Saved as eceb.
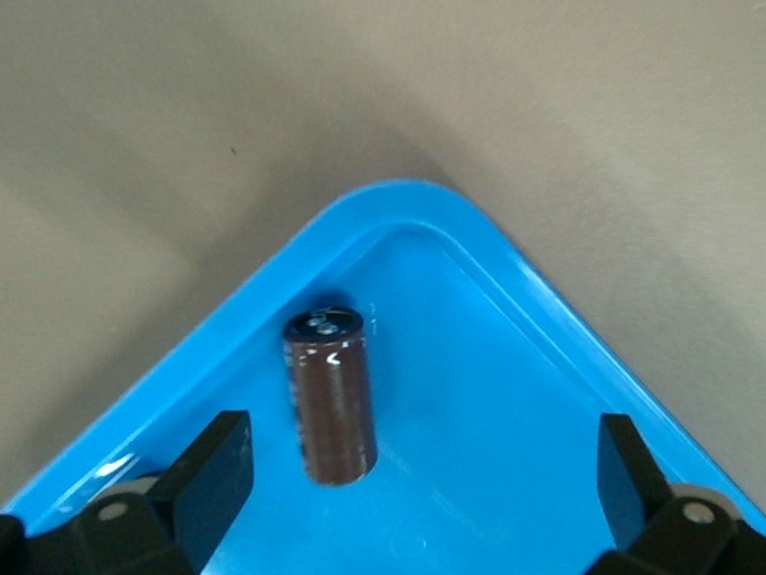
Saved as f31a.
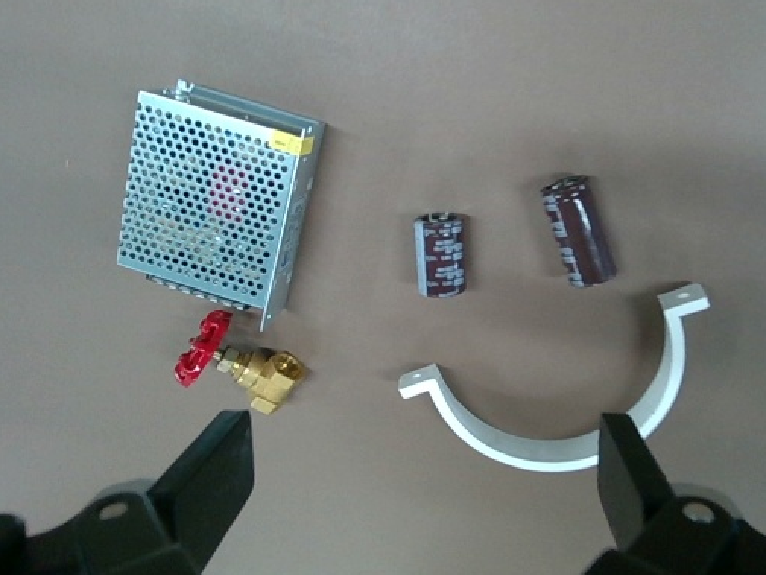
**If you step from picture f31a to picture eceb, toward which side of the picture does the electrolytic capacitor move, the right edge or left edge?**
Left edge

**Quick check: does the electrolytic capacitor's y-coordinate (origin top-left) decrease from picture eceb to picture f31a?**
Yes

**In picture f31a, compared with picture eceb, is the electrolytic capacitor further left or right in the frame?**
Right

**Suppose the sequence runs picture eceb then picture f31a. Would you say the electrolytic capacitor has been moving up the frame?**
Yes

